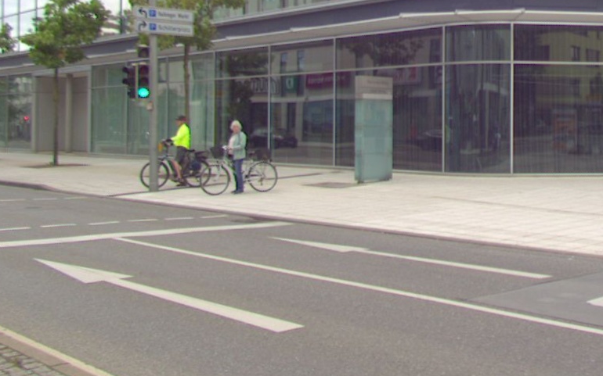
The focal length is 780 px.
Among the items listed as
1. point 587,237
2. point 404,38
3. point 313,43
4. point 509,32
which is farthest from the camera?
point 313,43

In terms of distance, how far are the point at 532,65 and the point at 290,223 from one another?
9664mm

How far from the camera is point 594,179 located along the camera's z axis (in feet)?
65.4

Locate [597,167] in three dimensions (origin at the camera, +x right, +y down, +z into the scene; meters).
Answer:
(7.97, -0.47, 20.25)

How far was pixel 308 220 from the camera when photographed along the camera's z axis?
14.2 meters

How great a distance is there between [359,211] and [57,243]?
18.5 ft

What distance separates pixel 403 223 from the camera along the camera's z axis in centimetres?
1308

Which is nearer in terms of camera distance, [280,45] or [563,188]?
[563,188]

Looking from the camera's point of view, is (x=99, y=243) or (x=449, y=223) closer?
(x=99, y=243)

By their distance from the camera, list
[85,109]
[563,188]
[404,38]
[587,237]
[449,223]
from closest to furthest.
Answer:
[587,237] < [449,223] < [563,188] < [404,38] < [85,109]

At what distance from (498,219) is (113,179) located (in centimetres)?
1502

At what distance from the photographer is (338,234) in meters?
12.1

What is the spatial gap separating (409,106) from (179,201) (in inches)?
639

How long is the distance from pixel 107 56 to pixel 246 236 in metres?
23.5

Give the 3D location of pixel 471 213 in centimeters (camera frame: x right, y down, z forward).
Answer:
(313, 48, 1422)

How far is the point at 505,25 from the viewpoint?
20477 mm

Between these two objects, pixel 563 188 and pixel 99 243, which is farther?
pixel 563 188

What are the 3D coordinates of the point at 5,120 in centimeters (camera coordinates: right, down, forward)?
(-1606, -382, 4804)

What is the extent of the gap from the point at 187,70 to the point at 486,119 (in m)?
9.39

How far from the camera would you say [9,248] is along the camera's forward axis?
35.8 feet

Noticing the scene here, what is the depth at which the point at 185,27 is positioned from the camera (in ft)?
67.7

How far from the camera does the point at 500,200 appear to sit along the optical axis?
53.0ft

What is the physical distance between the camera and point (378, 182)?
68.1 ft
